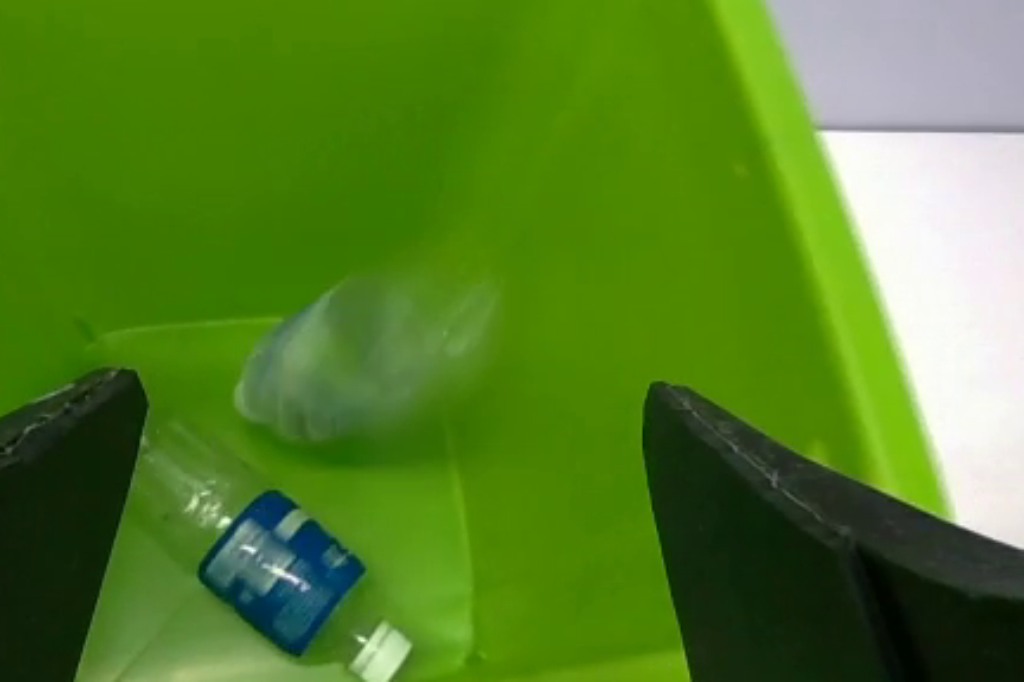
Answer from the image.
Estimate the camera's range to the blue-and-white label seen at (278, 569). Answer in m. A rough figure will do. 0.49
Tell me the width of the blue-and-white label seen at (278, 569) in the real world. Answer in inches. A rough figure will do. 3
